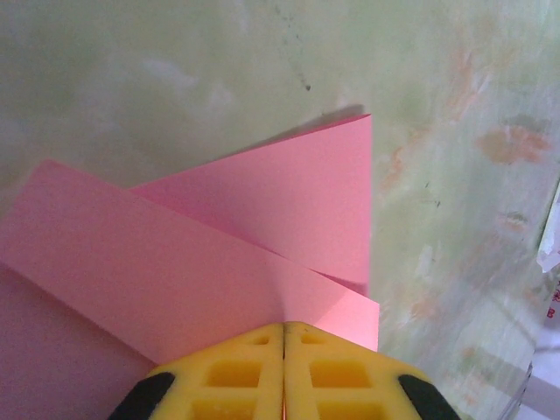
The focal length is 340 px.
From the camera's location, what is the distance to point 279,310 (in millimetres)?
90

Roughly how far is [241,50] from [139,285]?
1.87 inches

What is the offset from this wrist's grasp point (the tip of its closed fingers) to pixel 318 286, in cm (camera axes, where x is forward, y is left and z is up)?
(0.3, -1.0, 0.8)

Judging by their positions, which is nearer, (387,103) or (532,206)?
(387,103)

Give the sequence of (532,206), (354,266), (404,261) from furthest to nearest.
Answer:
(532,206) > (404,261) > (354,266)

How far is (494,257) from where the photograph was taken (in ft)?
0.74

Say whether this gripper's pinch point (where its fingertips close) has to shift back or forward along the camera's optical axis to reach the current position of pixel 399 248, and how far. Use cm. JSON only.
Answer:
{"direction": "forward", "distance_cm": 3.4}

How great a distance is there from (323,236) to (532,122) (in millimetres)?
187

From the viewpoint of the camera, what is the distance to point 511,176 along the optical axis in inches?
8.02

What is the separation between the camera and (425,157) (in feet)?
0.41

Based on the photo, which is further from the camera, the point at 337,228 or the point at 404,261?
the point at 404,261

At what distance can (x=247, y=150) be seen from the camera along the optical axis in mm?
71

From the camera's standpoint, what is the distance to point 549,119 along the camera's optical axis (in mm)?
230

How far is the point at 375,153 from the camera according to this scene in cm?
10.2

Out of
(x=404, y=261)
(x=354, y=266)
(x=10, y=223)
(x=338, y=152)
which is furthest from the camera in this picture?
(x=404, y=261)

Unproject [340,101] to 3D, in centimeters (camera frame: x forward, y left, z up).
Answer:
(8.6, -1.5, 2.7)

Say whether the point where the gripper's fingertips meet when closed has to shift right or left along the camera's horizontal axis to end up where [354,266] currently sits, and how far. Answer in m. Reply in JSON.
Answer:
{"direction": "right", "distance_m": 0.023}

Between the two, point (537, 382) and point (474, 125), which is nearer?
point (474, 125)

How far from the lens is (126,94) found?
5.3cm

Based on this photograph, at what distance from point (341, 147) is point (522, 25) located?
13.1cm

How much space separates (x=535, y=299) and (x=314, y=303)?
1.444ft

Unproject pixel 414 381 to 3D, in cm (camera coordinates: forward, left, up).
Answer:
(6.1, -2.4, -3.1)

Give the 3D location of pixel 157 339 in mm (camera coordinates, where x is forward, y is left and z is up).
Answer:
(68, 24, -26)

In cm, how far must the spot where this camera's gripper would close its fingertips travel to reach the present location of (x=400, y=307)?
7.0

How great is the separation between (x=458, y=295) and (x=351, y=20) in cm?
17.1

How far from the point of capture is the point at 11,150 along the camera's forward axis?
0.149 feet
